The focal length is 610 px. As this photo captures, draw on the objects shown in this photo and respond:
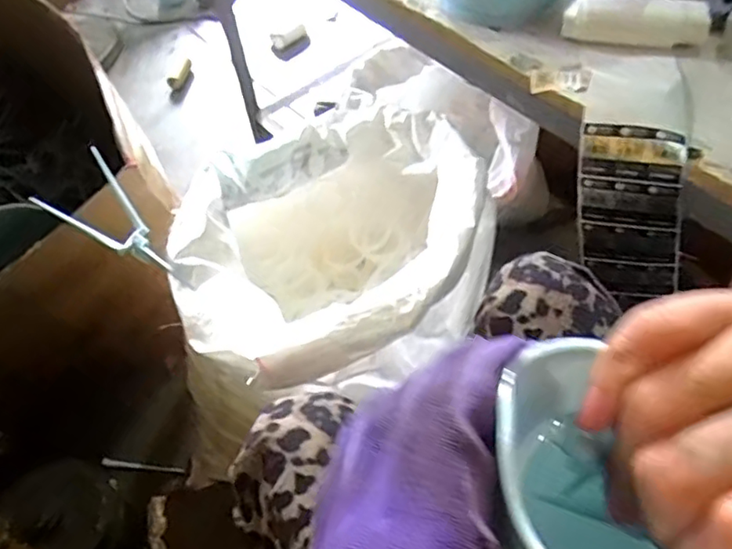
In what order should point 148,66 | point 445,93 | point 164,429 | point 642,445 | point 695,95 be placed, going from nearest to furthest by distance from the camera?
point 642,445, point 695,95, point 164,429, point 445,93, point 148,66

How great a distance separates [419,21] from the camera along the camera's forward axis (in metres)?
0.75

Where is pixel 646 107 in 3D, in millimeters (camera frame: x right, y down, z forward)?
(278, -165, 605)

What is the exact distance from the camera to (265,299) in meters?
0.66

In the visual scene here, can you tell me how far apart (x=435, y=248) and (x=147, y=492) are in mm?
632

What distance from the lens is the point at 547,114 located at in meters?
0.67

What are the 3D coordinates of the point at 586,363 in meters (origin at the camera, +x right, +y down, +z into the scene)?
(0.065, 0.026, 0.180)

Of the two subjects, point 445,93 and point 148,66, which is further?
point 148,66

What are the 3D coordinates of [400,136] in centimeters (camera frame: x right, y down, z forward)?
(4.4, -17.2, 76.5)

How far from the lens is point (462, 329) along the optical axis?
0.66 metres

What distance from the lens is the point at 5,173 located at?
1063 mm

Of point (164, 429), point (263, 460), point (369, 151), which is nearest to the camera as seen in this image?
point (263, 460)

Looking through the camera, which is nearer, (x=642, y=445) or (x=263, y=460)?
(x=642, y=445)

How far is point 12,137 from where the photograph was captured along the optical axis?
1.07 metres

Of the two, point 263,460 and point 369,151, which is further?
point 369,151

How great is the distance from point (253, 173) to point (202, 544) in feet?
1.85

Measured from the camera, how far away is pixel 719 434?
0.15 m

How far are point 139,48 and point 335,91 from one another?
2.226 feet

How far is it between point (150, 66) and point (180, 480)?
1240mm

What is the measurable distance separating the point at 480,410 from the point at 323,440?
0.34 metres

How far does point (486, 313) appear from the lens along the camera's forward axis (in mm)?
545

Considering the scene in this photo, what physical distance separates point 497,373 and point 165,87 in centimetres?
164.6

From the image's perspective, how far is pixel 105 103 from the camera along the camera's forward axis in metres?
0.75
